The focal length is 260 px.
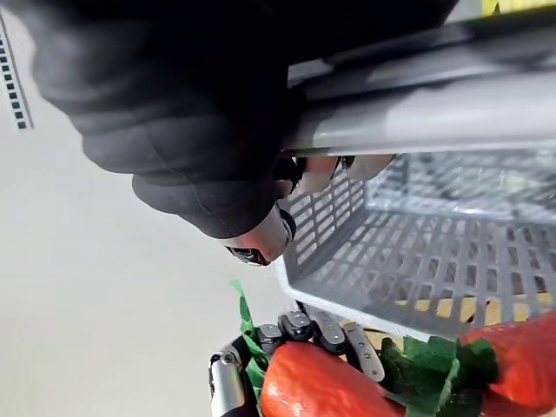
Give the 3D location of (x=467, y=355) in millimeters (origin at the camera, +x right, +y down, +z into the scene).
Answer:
(80, 56, 105)

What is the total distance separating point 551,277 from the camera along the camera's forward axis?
21.0 centimetres

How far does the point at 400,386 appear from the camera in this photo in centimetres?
13.0

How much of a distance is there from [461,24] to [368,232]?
286 millimetres

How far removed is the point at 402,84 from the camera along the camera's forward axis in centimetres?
6.0

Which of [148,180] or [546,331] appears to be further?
[546,331]

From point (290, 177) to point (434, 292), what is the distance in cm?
20.9

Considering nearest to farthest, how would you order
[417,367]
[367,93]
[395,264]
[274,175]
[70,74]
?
[70,74] < [367,93] < [274,175] < [417,367] < [395,264]

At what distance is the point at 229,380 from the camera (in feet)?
0.480

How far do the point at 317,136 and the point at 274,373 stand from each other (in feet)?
0.447

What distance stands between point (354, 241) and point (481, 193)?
0.173m

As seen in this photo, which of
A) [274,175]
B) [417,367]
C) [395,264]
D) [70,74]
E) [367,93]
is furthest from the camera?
[395,264]

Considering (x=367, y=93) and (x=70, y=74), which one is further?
(x=367, y=93)

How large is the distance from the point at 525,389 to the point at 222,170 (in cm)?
13.0

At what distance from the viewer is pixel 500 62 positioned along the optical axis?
50 millimetres

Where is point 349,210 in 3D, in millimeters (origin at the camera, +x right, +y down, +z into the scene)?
(103, -10, 341)

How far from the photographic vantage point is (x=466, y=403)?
9.7 centimetres

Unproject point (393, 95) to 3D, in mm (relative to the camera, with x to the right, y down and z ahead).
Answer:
(28, -28, 60)

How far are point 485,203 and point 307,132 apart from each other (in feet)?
1.198

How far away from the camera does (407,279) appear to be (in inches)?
10.02

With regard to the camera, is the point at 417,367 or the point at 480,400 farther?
the point at 417,367

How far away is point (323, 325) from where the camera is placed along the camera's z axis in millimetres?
184

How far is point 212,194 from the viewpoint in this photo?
2.78 inches
